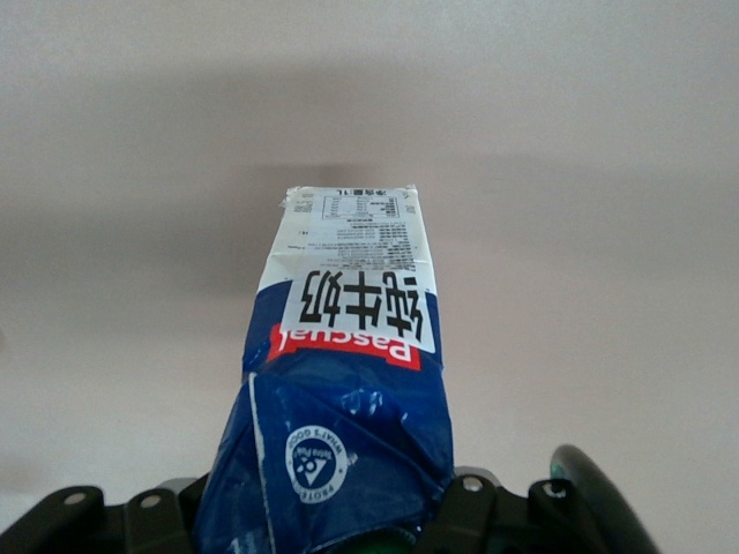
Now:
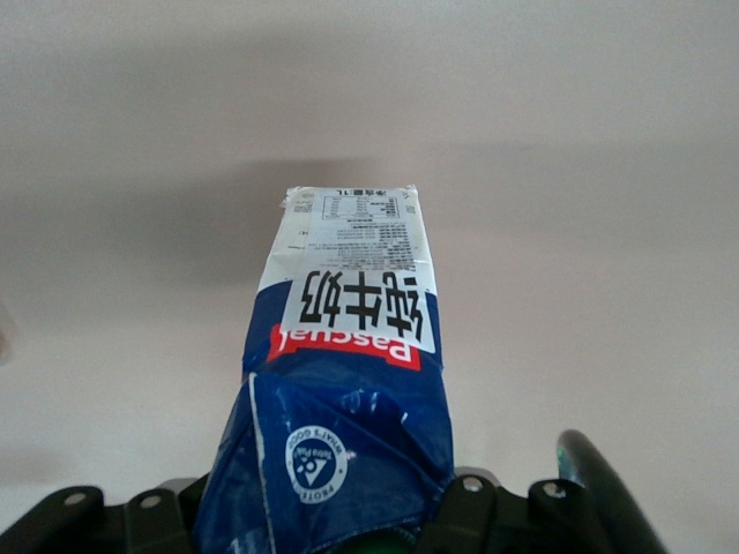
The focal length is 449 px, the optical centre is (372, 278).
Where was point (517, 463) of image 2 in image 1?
hidden
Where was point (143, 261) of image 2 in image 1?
[126, 280]
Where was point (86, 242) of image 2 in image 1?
[73, 260]
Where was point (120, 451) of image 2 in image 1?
[97, 465]
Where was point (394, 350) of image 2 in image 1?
moved
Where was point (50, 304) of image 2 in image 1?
[37, 316]
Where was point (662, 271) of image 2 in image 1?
[630, 315]
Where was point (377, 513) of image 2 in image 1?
on the gripper
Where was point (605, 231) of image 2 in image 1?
[571, 273]
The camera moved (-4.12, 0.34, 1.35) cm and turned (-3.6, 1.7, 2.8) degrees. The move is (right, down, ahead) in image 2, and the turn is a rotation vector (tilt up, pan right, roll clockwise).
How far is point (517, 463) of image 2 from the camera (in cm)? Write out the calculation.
Match in image 1: hidden, so can't triangulate
Estimated depth ~ 59.4 cm
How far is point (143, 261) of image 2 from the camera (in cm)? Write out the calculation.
Match in image 1: (126, 280)
Lens distortion: small
With the camera's turn undone = (126, 280) rotated by (3.6, -1.7, -2.8) degrees = (108, 264)
Shift in x = 108 - 143 = -35 px
Pixels from centre = 108 - 372 = -264 px
Depth = (focal length * move right - pixels from centre * move ahead) / shift = (449 * (-4.12) - (-264) * 1.35) / (-35) = (-1849.88 - (-356.4)) / (-35) = -1493.48 / (-35) = 42.7 cm
